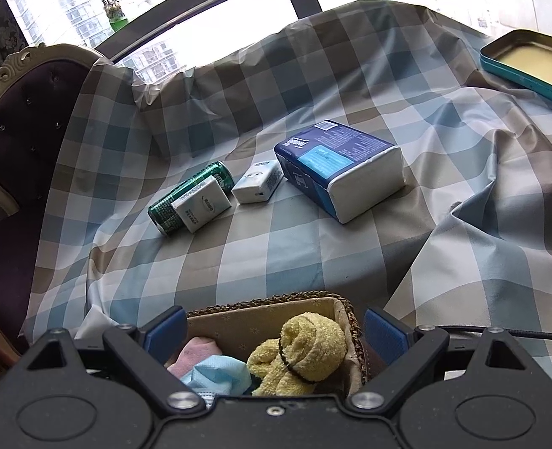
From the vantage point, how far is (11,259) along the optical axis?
1.813 feet

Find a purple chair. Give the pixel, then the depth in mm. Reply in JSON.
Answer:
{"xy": [13, 154], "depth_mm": 621}

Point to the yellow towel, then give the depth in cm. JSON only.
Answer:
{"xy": [303, 356], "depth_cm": 22.2}

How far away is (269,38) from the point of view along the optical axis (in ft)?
2.10

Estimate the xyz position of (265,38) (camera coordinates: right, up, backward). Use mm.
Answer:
(-25, 434, -645)

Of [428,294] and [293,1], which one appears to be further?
[293,1]

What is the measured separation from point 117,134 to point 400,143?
665 mm

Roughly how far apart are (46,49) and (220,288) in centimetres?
86.9

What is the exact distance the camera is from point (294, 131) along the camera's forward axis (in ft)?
2.07

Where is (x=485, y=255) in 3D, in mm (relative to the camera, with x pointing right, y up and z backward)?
(173, -25, -218)

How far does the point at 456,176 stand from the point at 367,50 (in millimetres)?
423

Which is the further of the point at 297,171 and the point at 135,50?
the point at 135,50

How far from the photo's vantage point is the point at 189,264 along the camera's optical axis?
41.4cm

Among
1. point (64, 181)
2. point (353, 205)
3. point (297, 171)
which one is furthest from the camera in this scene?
point (64, 181)

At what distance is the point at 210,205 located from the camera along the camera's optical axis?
1.524 feet

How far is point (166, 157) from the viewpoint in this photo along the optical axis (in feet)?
2.49

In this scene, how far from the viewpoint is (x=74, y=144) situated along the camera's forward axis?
0.66 m

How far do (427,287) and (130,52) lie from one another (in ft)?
3.70

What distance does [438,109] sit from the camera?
1.462ft
